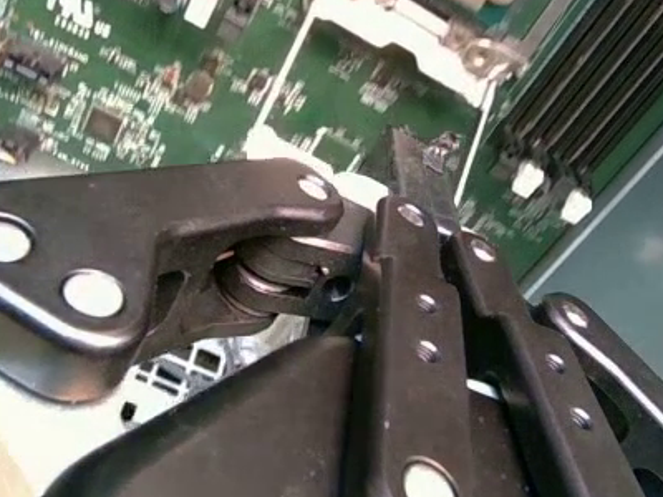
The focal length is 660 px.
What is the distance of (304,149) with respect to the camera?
22.7 cm

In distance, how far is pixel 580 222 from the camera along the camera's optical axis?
0.773 ft

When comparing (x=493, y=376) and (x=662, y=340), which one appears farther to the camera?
(x=662, y=340)

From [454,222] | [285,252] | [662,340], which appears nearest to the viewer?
[285,252]

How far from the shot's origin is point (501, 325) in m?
0.10

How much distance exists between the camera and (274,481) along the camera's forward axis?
0.210 ft

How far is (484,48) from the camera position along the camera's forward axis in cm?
19.6

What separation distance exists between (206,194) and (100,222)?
1.9 cm

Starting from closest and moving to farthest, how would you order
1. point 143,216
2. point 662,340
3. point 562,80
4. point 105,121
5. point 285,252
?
1. point 143,216
2. point 285,252
3. point 662,340
4. point 562,80
5. point 105,121

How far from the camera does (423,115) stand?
0.713ft

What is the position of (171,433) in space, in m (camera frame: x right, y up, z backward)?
(-0.015, -0.018, -0.064)

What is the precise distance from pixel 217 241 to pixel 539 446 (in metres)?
0.05

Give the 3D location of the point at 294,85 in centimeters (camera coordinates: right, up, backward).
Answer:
(-1.2, 5.4, -21.4)

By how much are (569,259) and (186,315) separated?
0.563 feet

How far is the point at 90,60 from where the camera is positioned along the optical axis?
0.21m

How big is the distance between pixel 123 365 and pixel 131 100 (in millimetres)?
168

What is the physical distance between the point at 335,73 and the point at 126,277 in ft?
0.49

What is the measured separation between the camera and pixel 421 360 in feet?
0.27

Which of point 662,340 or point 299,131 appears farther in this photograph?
point 299,131

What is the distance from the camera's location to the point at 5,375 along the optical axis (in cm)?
7.0

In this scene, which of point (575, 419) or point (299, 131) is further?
point (299, 131)

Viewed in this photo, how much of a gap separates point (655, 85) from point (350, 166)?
103 mm

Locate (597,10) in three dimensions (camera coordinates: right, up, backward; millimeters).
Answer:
(80, 72, -191)
